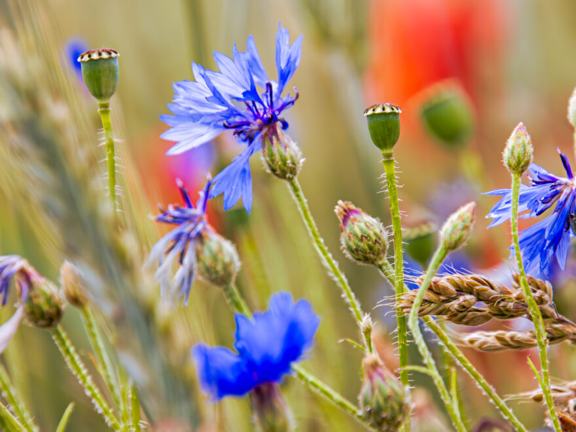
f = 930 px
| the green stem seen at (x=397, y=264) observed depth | 20.7 cm |
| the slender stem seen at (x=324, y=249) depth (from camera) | 21.8 cm |
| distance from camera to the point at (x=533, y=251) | 22.2 cm |
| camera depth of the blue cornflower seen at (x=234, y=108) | 22.4 cm |
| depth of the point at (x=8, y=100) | 16.3 cm |
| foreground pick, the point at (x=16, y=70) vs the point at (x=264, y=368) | the point at (x=16, y=70) |
